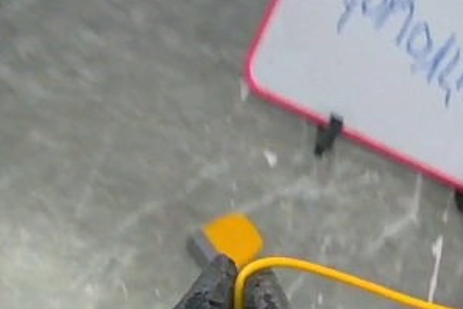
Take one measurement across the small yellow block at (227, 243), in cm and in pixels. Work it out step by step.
Actual size ~ 5.4 cm
Edge pixels: (199, 262), (253, 226)
Apparent size = sqrt((253 - 199)**2 + (262 - 226)**2) = 65 px
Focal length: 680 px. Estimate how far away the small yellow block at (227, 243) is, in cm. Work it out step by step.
Distance = focal length * actual size / apparent size = 680 * 5.4 / 65 = 56.5 cm
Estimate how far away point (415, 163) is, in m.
0.629
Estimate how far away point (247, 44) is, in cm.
66.7
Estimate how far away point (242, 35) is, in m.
0.671
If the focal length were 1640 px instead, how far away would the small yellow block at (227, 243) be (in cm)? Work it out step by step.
Distance = focal length * actual size / apparent size = 1640 * 5.4 / 65 = 136.2 cm
